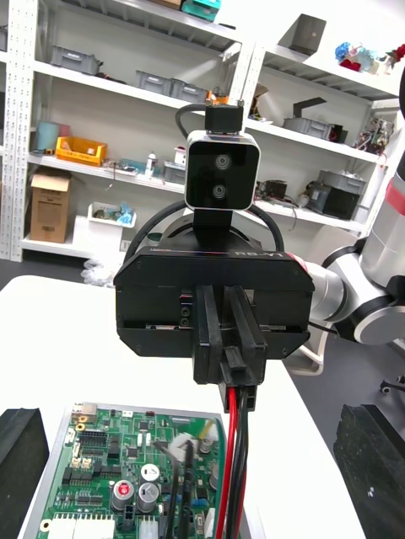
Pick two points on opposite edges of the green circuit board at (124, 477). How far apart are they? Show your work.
Real span ≈ 15.6 cm
Edge pixels: (55, 470), (212, 486)
Span in pixels = √((212 − 55)² + (486 − 470)²) = 158 px
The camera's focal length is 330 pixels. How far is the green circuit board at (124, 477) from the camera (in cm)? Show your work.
Distance from the camera = focal length × real span ÷ span in pixels = 330 × 15.6 ÷ 158 = 32.6 cm
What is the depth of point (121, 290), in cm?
19.7
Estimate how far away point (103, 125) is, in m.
2.549
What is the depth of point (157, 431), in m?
0.387
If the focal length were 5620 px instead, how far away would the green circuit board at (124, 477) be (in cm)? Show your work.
Distance from the camera = focal length × real span ÷ span in pixels = 5620 × 15.6 ÷ 158 = 554.9 cm
